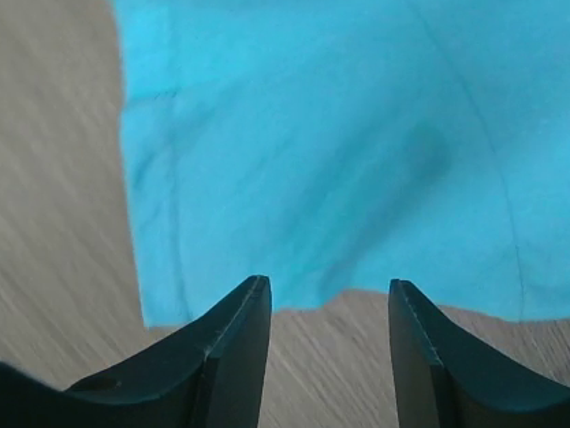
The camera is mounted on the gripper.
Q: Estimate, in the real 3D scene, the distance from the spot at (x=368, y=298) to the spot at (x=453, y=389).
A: 16.3 cm
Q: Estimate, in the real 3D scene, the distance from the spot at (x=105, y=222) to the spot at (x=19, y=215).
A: 3.7 cm
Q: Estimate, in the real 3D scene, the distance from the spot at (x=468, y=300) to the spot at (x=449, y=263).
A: 2.0 cm
